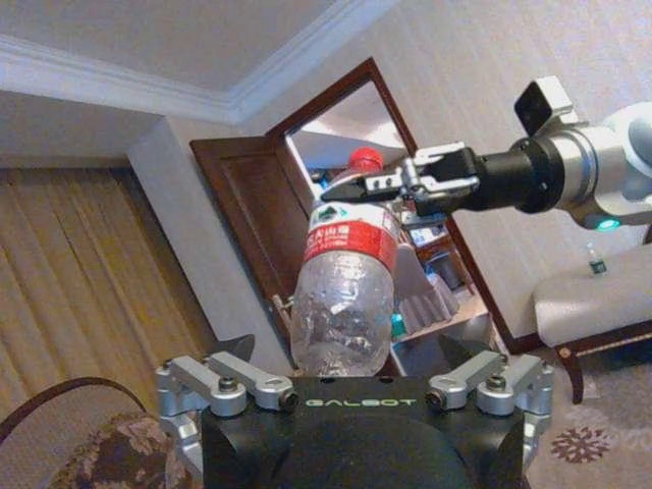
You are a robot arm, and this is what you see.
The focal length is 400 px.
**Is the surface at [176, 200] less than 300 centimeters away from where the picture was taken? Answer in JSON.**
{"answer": true}

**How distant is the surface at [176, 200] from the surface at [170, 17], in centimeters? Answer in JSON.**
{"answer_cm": 97}

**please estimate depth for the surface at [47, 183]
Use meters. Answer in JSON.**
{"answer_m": 2.45}

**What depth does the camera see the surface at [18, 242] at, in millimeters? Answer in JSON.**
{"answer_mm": 2176}

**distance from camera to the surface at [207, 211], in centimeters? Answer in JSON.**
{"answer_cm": 234}

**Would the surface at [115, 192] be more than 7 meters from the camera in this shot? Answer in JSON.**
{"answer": false}

